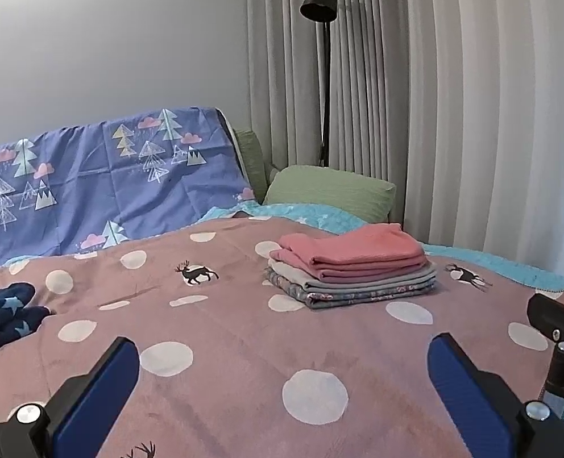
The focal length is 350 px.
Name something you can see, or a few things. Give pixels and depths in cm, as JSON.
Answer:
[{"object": "black floor lamp", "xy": [319, 1], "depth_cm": 96.3}, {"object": "pink polka-dot blanket", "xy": [233, 382], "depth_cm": 35.2}, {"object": "green pillow", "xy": [330, 197], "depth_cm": 114.6}, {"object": "purple tree-print sheet", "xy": [63, 205], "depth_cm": 102.5}]

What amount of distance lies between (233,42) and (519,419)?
1877 millimetres

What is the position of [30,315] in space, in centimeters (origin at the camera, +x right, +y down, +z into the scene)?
(-48.9, 16.3, 53.2)

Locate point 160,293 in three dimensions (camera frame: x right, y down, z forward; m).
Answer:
(-0.259, 0.135, 0.700)

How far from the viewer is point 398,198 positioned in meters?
1.198

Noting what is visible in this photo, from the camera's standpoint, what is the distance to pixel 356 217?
104.7cm

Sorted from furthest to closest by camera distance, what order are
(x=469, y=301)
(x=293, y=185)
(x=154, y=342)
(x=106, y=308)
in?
(x=293, y=185) → (x=106, y=308) → (x=469, y=301) → (x=154, y=342)

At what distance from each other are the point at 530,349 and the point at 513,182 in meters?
0.686

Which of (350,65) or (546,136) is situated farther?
(350,65)

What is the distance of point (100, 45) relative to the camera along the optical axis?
121.8 centimetres

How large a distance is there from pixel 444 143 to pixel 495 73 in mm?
301

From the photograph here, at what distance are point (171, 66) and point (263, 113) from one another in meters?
0.518

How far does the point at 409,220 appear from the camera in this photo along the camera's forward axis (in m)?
1.195

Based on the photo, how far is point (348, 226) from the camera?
0.962 metres

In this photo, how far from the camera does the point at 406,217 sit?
1200mm

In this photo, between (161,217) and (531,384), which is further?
(161,217)

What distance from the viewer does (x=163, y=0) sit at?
4.380 feet

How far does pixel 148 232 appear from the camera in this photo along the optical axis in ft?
3.673
